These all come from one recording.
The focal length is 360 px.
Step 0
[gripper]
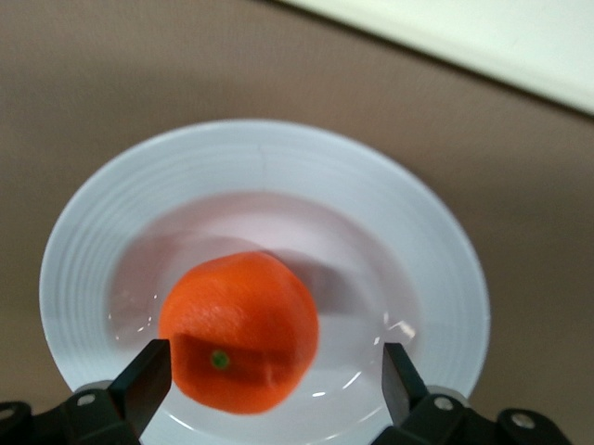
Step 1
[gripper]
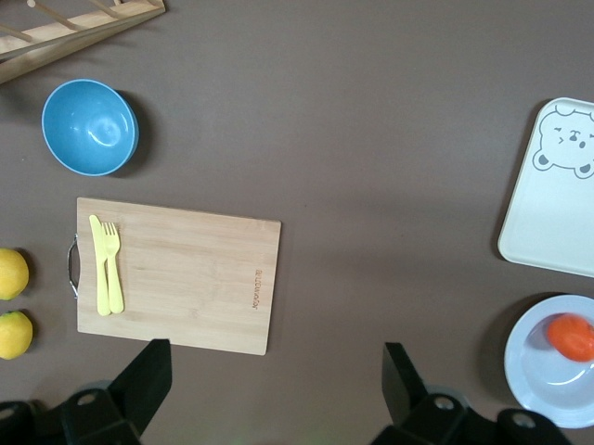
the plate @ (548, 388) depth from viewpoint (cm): 63.8
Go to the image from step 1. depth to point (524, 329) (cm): 60.2
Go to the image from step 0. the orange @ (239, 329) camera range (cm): 14.1
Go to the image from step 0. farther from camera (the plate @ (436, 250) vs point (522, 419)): plate @ (436, 250)
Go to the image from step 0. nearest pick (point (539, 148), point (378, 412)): point (539, 148)
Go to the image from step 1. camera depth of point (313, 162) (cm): 57.2
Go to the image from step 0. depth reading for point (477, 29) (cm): 14.5
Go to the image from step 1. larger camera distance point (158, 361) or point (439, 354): point (439, 354)
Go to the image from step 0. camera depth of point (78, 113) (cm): 17.0
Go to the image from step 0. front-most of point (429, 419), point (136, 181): point (429, 419)
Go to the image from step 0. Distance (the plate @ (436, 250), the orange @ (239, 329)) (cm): 9.2
